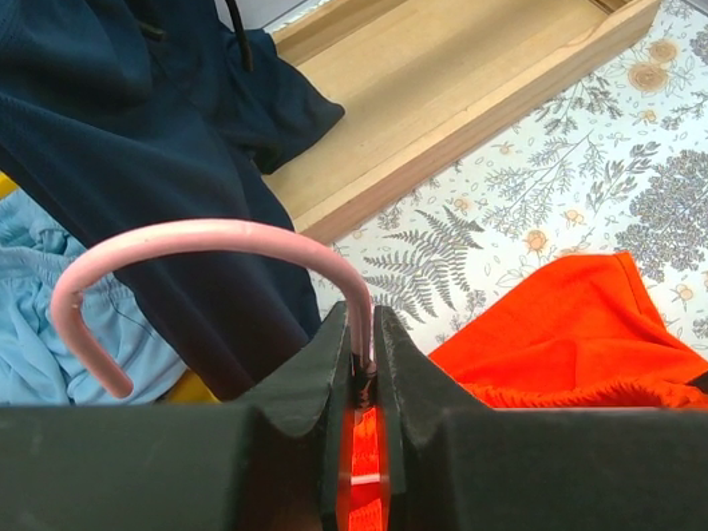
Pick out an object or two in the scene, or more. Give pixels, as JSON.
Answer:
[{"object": "pink wire hanger", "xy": [193, 240]}]

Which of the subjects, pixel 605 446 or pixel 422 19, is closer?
pixel 605 446

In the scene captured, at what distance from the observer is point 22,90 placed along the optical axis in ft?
0.560

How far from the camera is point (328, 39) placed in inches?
24.28

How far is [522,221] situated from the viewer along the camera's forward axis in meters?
0.506

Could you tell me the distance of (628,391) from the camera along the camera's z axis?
20.2cm

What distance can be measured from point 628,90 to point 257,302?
0.464 meters

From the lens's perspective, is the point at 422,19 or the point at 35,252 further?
the point at 422,19

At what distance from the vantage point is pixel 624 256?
0.457m

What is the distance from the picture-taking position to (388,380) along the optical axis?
93mm

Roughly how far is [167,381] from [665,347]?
0.404m

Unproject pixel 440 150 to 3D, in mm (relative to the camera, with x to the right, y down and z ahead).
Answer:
(85, -112, 508)

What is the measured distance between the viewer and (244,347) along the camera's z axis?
1.059ft

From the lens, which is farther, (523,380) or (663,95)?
(663,95)

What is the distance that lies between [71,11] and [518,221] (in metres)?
0.407

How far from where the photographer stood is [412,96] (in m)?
0.578

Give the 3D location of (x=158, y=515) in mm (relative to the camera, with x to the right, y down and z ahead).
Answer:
(-11, 14, 30)

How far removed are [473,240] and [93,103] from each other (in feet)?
1.206
